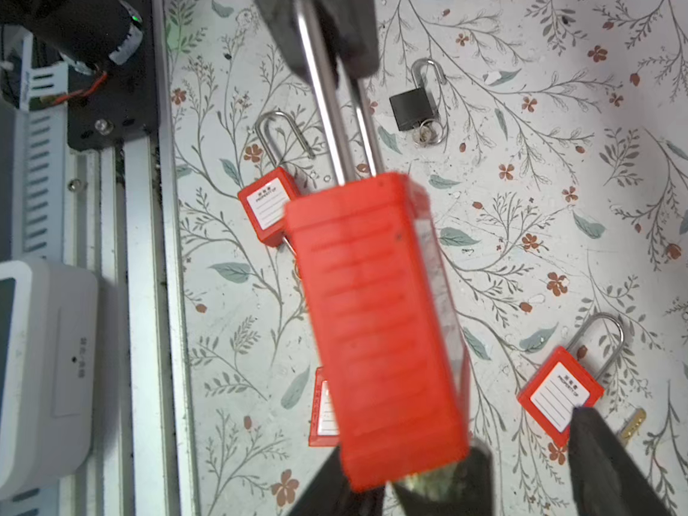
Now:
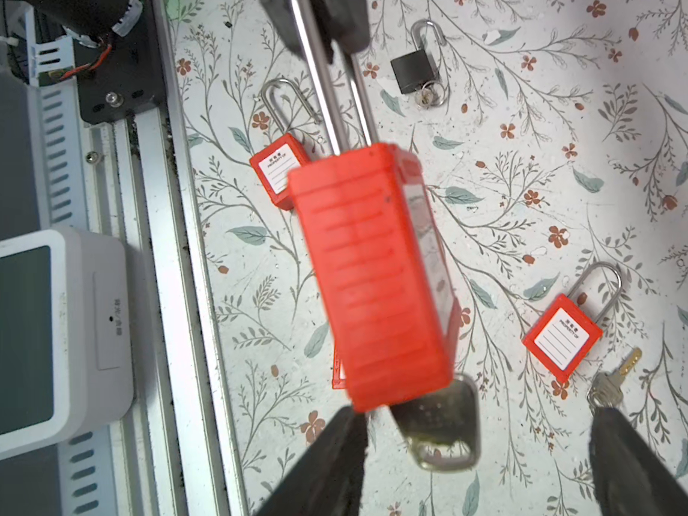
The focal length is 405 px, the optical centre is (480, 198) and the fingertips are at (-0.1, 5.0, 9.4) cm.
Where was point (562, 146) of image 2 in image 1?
[562, 189]
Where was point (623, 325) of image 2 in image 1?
[626, 383]
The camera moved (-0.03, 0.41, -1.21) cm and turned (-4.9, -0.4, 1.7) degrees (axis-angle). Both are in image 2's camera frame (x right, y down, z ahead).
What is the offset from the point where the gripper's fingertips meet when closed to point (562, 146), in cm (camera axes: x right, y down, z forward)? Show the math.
Match in image 1: (562, 189)
Lens distortion: small
With the camera's turn undone = (562, 189) rotated by (4.9, 0.4, -1.7) degrees = (565, 152)
Parallax in y = 152 - 146 = 6 px, too small to triangulate
Estimated depth: about 33.8 cm
Right of the camera: about 6.9 cm
Down from the camera: about -4.0 cm
From the fingertips = (right, down, depth) - fingertips = (6.9, -4.0, 33.8) - (-0.1, 5.0, 9.4) = (7.0, -9.0, 24.4) cm
If I closed now, would that point be between the fingertips? no
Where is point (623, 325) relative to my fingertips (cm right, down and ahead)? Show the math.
Match in image 1: (626, 383)
Lens distortion: small, but non-square pixels can throw off triangulation
Estimated depth: about 30.7 cm
Right of the camera: about 10.9 cm
Down from the camera: about 9.1 cm
From the fingertips = (right, down, depth) - fingertips = (10.9, 9.1, 30.7) - (-0.1, 5.0, 9.4) = (11.0, 4.1, 21.3) cm
If I closed now, would that point be between the fingertips? no
